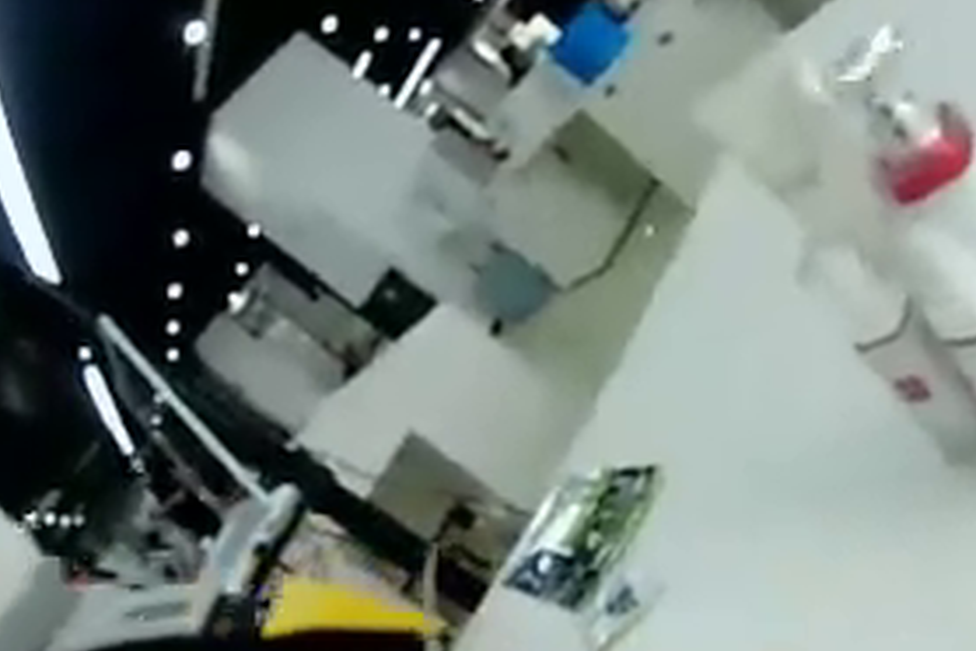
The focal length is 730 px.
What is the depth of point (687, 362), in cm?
58.0
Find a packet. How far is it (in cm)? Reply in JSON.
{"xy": [582, 533], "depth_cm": 54.3}
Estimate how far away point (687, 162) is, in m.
2.822
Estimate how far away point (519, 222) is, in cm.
373.7
